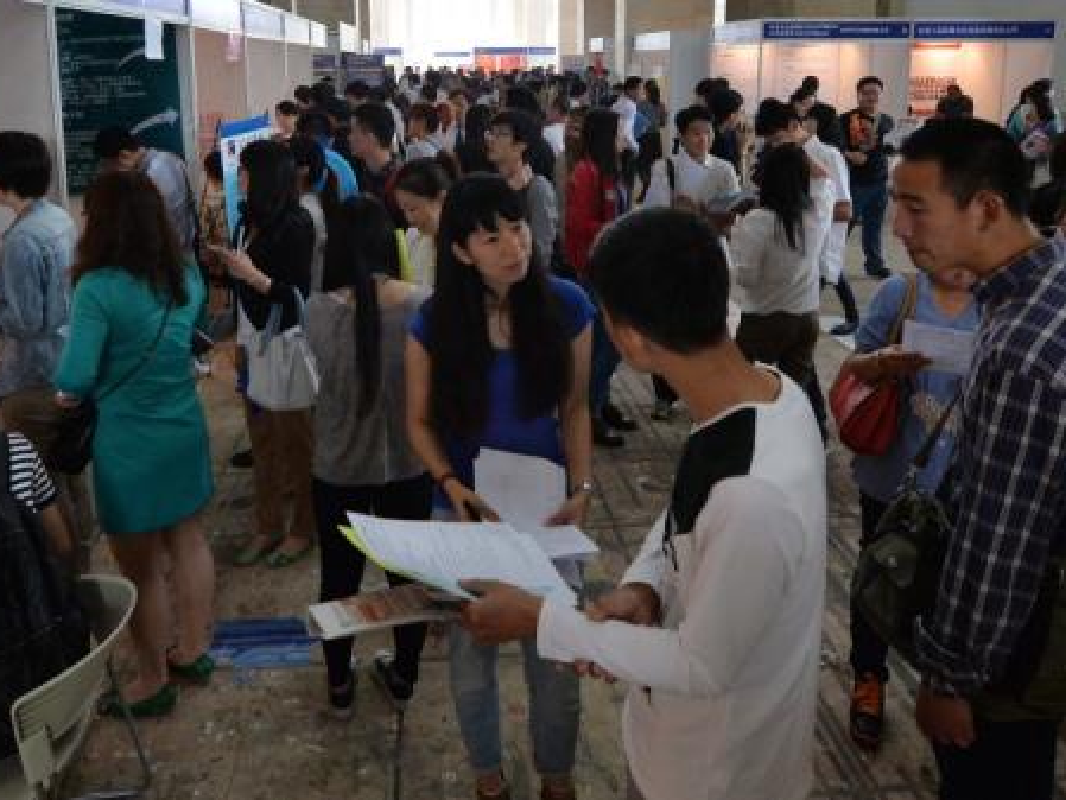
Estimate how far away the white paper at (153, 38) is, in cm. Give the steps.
Edge pixels: (153, 16), (153, 60)
Physical size ≈ 19.3 cm
Apparent size = 60 - 16 = 44 px
Focal length ≈ 1180 px
Depth = focal length × physical size / apparent size = 1180 × 19.3 / 44 = 517.6 cm
